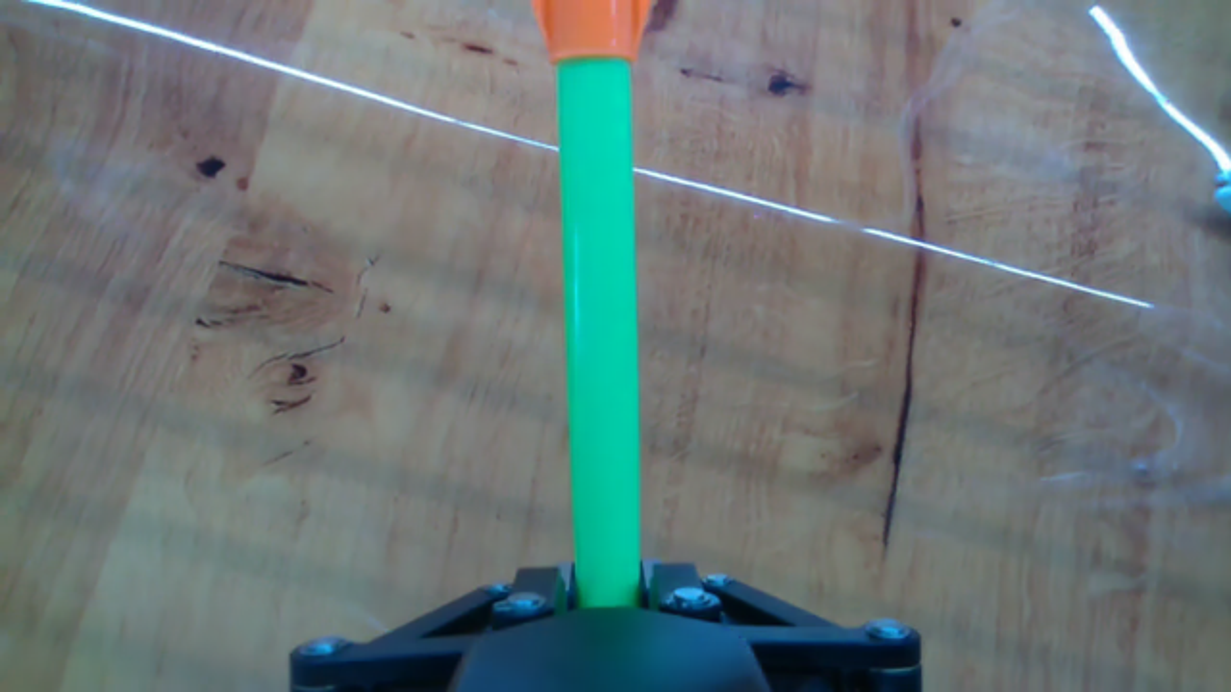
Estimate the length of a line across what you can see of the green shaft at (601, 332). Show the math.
True size ≈ 1.1 cm
Edges: (565, 334), (634, 332)
Apparent size = √((634 − 565)² + (334 − 332)²) = 69 px
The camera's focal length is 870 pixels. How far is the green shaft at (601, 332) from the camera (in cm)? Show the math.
Depth = focal length × true size ÷ apparent size = 870 × 1.1 ÷ 69 = 13.9 cm
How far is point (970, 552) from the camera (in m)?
0.334
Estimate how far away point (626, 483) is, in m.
0.145
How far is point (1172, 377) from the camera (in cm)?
35.8
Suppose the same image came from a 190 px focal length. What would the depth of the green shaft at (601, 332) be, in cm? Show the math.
Depth = focal length × true size ÷ apparent size = 190 × 1.1 ÷ 69 = 3.0 cm
